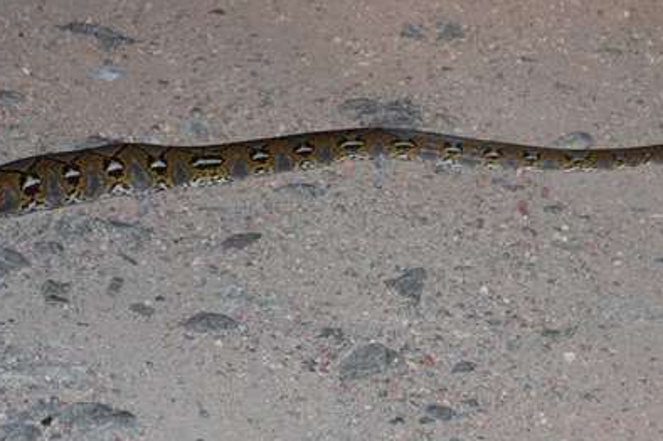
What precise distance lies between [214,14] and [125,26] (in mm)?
471

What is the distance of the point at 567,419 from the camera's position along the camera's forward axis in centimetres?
547

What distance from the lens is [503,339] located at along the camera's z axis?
5.86 m

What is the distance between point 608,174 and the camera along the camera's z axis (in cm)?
704

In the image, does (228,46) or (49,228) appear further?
(228,46)

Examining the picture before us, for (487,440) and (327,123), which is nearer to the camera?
(487,440)

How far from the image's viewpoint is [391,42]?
7832 millimetres

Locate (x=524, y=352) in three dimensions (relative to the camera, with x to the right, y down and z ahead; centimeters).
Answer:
(69, 48, 580)

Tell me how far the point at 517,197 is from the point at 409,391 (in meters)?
1.52

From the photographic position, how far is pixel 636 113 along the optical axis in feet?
24.5

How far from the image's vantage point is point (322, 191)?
6696 mm

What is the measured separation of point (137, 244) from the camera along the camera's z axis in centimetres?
619

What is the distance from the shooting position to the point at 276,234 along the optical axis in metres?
6.37

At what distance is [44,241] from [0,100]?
110cm

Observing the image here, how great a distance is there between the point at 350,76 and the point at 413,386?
7.74 feet

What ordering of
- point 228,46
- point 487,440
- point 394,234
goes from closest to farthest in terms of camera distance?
point 487,440 → point 394,234 → point 228,46

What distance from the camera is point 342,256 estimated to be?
247 inches

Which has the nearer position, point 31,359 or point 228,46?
point 31,359

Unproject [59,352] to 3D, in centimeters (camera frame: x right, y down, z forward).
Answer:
(-94, 46, 549)

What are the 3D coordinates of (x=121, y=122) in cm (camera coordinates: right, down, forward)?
(-92, -43, 695)

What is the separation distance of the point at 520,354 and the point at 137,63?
256 centimetres

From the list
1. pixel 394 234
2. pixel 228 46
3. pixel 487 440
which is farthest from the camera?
pixel 228 46

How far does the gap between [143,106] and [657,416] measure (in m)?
2.76
